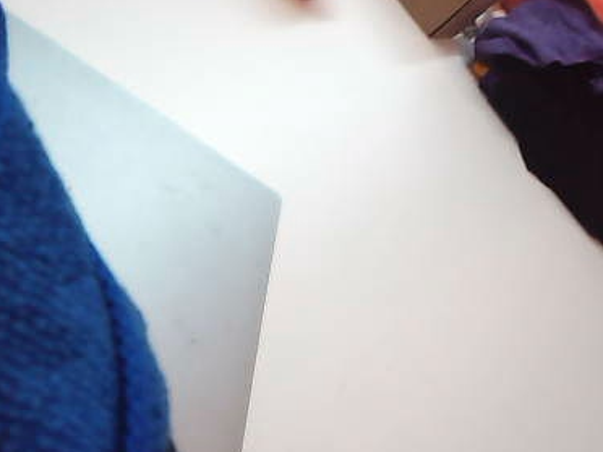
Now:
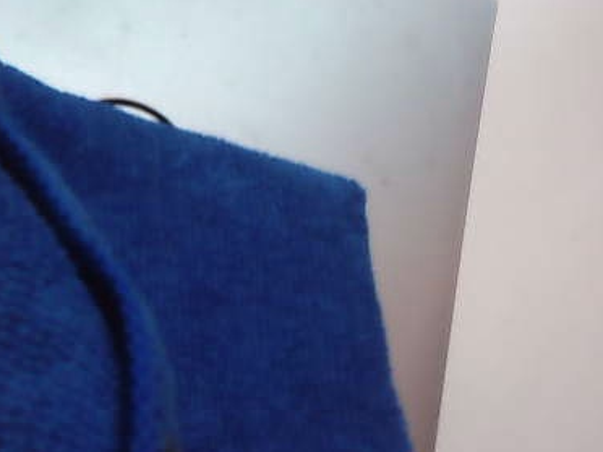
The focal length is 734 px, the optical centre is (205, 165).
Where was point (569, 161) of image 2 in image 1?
[339, 321]
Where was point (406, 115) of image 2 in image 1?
[210, 288]
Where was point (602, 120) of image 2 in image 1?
[364, 289]
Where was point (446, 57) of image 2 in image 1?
[241, 243]
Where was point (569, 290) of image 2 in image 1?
[338, 424]
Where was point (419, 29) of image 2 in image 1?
[221, 222]
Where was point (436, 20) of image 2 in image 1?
[235, 214]
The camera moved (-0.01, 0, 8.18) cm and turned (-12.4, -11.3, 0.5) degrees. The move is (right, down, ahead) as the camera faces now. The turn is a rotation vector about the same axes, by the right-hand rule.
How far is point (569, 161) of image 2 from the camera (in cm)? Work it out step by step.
Same point in image 1: (339, 321)
Lens distortion: small
Corrected for the turn = (339, 321) rotated by (12.4, 11.3, -0.5) degrees = (493, 162)
Shift in x = 493 - 569 = -76 px
Pixels from centre = 493 - 205 = 288 px
Depth = (focal length · move right - pixels from centre · move ahead) / shift = (734 · (-0.01) - 288 · 8.18) / (-76) = (-7.34 - 2355.84) / (-76) = -2363.18 / (-76) = 31.1 cm
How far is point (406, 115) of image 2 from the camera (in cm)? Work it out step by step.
Same point in image 1: (210, 288)
Lens distortion: small
Corrected for the turn = (210, 288) rotated by (12.4, 11.3, -0.5) degrees = (357, 128)
Shift in x = 357 - 406 = -49 px
Pixels from centre = 357 - 205 = 152 px
Depth = (focal length · move right - pixels from centre · move ahead) / shift = (734 · (-0.01) - 152 · 8.18) / (-49) = (-7.34 - 1243.36) / (-49) = -1250.7 / (-49) = 25.5 cm
